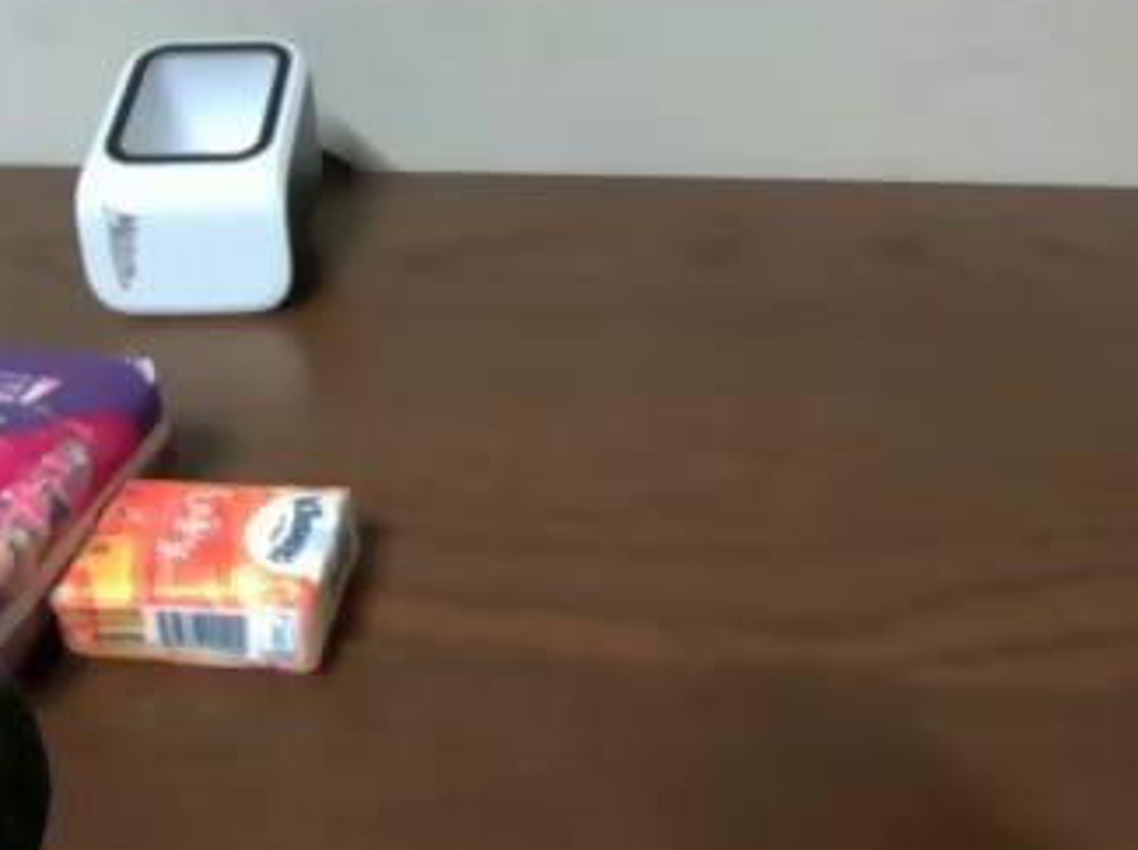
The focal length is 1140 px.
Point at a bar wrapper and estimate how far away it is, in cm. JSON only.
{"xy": [208, 568], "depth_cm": 30.6}
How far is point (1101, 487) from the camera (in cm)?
37.7
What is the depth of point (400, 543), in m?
0.360
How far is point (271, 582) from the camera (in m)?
0.302
